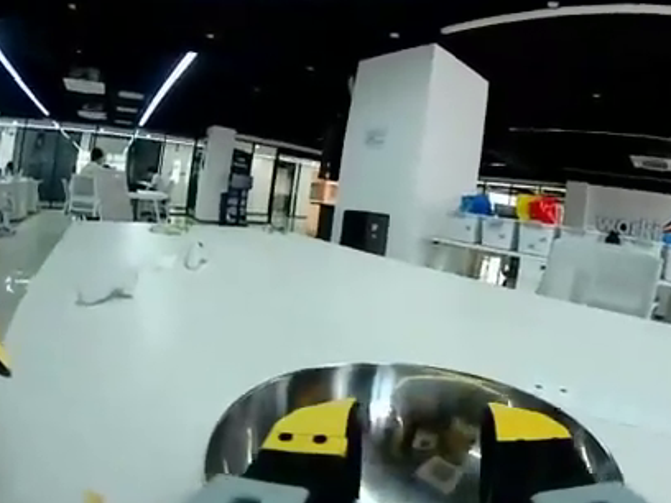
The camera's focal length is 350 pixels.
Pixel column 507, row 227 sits 7.4 feet from the camera.
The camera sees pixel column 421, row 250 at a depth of 9.6 feet.
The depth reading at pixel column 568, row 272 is 3.5 feet.
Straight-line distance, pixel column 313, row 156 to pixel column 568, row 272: 17.8 feet.
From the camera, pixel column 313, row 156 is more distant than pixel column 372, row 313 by 17.7 feet.
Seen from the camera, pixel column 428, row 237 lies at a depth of 9.7 feet.
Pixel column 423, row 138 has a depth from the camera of 9.1 feet.
